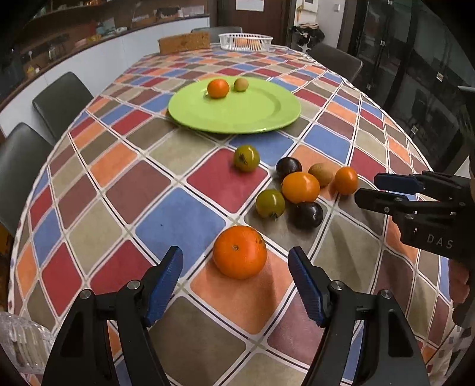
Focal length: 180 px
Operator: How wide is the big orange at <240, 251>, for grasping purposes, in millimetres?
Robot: approximately 40 mm
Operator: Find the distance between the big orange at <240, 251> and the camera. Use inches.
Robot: approximately 4.8 in
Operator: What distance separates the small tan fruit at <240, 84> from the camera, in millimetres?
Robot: approximately 297 mm
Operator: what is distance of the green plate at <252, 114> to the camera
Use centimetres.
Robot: approximately 26.5 cm
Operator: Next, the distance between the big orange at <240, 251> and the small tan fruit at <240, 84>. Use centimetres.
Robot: approximately 31.3 cm
